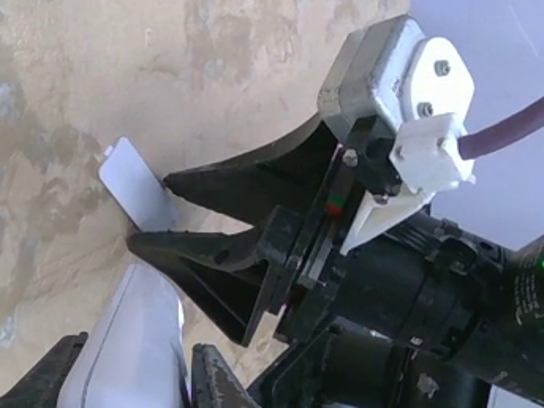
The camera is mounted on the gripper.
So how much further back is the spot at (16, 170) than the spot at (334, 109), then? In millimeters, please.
50
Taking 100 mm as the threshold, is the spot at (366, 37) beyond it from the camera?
Yes.
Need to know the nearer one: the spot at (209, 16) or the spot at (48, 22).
spot at (48, 22)
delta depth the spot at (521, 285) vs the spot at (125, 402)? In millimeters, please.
159
